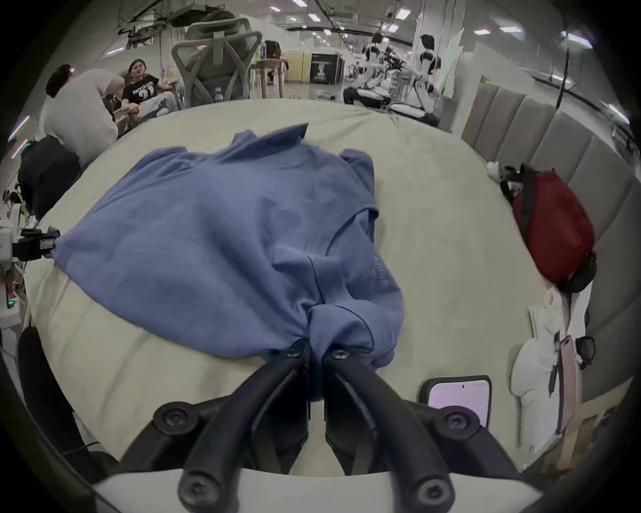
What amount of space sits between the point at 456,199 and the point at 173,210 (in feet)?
1.385

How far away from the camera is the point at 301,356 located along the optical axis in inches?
3.37

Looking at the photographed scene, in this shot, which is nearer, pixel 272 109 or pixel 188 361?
pixel 188 361

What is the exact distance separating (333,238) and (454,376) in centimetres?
16.2

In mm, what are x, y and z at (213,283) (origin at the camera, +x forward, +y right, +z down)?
(130, -80, 20)

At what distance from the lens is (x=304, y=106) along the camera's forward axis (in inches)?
22.64

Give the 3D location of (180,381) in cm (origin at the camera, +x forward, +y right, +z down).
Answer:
(10.0, -10.7, 9.5)

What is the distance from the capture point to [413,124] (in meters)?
0.600

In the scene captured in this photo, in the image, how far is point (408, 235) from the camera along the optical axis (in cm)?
20.7

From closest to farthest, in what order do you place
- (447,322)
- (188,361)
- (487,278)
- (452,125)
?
(188,361), (447,322), (487,278), (452,125)

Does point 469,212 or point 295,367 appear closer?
point 295,367

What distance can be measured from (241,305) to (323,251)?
0.075m

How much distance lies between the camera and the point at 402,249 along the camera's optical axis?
0.193 meters

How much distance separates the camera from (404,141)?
41.8cm

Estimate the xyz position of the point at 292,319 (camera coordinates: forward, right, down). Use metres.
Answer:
(0.122, -0.019, 0.042)

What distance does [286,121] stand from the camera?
0.428 meters

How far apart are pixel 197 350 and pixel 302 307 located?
0.294ft

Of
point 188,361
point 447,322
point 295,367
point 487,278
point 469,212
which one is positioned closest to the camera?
point 295,367

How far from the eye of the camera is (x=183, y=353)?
0.374ft

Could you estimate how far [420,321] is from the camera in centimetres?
14.7

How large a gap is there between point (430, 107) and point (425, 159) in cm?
266.2

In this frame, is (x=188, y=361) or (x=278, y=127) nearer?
(x=188, y=361)

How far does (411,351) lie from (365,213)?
0.129 meters
